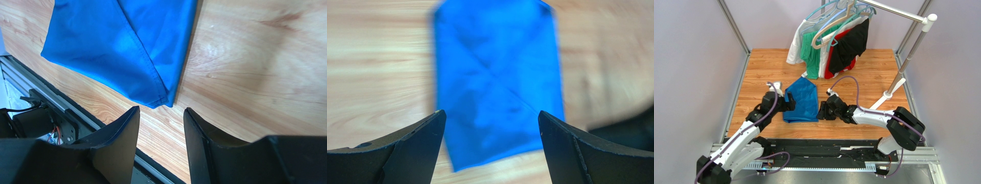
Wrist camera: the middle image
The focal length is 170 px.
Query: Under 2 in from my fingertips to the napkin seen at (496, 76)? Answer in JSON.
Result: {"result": false}
